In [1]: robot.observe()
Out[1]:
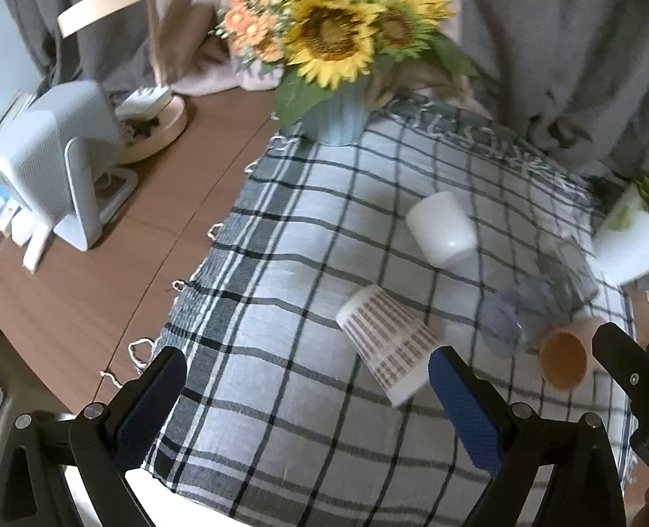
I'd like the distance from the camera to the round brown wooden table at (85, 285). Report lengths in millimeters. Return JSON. {"answer_mm": 278}
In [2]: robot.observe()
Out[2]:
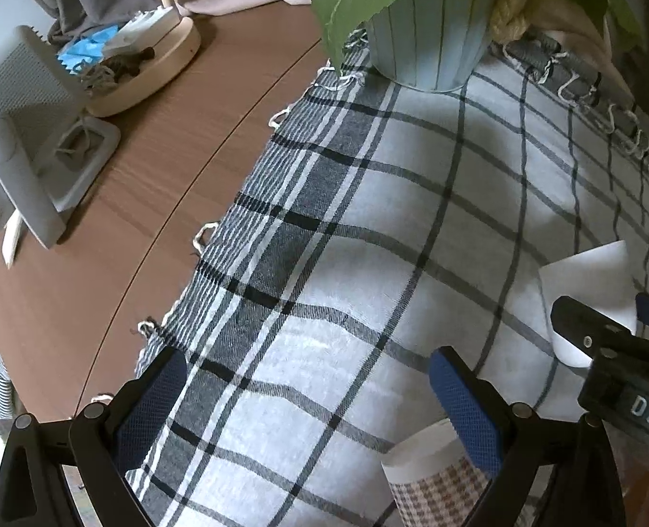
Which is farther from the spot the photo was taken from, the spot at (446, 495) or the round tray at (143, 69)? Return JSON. {"answer": "round tray at (143, 69)"}
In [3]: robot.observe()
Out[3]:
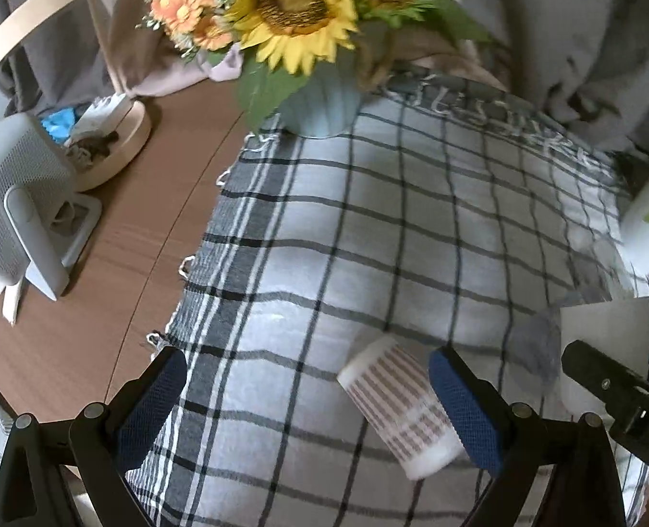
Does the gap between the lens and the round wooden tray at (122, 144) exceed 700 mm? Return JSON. {"answer": false}
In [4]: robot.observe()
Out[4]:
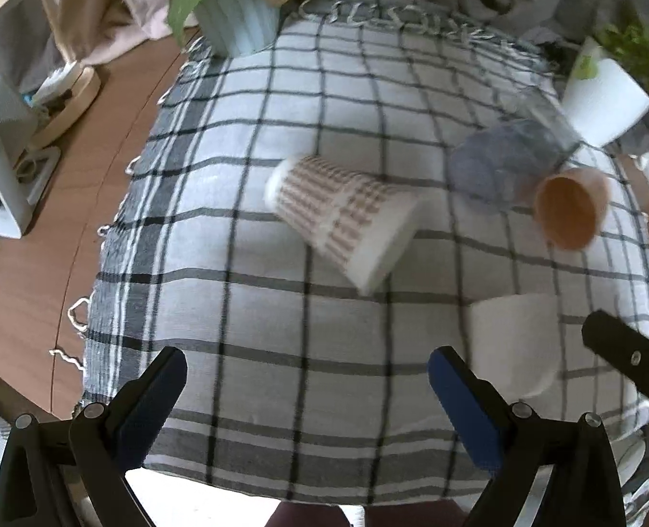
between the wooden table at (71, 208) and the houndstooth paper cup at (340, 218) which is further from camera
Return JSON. {"answer": "wooden table"}
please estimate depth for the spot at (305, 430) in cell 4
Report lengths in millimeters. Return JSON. {"answer_mm": 177}
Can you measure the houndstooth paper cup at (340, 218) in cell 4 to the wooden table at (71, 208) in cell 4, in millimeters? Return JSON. {"answer_mm": 303}
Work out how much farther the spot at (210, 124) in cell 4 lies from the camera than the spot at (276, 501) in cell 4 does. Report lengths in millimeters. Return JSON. {"answer_mm": 101}
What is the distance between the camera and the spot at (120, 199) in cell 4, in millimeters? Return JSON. {"answer_mm": 240}
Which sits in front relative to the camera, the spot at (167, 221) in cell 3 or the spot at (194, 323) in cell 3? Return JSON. {"answer": "spot at (194, 323) in cell 3"}
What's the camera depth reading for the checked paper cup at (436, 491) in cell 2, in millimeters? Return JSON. {"answer_mm": 93}
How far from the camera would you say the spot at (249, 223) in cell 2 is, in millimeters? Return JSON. {"answer_mm": 188}
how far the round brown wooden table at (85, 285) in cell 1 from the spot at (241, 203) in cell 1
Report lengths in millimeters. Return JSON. {"answer_mm": 229}
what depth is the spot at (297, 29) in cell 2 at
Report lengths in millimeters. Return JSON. {"answer_mm": 263}
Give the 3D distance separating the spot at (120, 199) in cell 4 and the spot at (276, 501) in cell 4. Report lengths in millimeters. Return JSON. {"answer_mm": 306}
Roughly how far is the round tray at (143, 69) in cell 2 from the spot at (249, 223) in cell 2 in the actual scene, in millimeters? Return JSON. {"answer_mm": 237}
